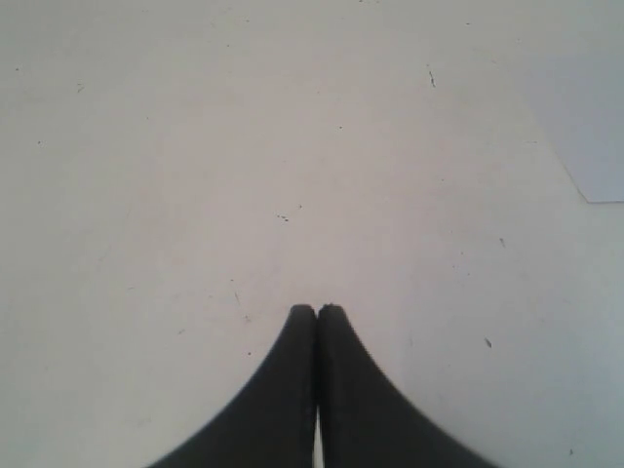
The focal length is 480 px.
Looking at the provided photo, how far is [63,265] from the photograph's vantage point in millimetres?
292

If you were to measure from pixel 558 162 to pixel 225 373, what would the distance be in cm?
28.1

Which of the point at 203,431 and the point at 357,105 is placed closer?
the point at 203,431

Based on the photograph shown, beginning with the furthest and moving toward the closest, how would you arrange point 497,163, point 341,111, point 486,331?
point 341,111 > point 497,163 > point 486,331

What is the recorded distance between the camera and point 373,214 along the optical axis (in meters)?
0.321

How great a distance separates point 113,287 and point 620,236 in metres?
0.311

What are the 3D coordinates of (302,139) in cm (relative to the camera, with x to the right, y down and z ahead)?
(-0.6, -5.8, 38.5)

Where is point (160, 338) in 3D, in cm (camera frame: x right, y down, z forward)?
(-7.9, 6.7, 25.4)

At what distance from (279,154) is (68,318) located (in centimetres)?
18.3

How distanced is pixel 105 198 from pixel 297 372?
28.9 centimetres

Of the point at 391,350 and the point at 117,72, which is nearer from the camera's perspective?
the point at 391,350

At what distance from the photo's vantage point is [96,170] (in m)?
0.358

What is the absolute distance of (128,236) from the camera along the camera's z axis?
308mm

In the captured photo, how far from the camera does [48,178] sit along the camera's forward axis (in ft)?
1.151

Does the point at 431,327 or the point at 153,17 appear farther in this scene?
the point at 153,17

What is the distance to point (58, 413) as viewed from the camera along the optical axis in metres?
0.227

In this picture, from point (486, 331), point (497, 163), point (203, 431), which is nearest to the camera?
point (203, 431)

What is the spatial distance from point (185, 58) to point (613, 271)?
41.7 cm

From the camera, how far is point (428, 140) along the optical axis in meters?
0.382

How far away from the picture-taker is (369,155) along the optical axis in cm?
36.9

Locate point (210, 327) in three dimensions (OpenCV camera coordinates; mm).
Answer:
(-54, 62, 259)

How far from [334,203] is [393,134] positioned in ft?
0.318

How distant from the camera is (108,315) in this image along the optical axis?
26.5cm
